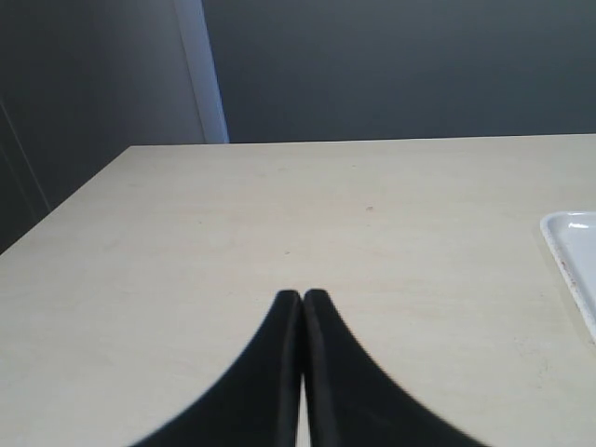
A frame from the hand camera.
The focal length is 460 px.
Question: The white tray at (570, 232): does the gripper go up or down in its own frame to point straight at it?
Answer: Down.

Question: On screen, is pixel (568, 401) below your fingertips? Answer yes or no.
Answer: Yes.

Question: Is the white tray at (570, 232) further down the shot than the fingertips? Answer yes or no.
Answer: No.

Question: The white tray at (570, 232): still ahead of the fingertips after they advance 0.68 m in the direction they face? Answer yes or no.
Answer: No.

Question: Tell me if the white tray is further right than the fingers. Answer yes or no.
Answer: Yes.

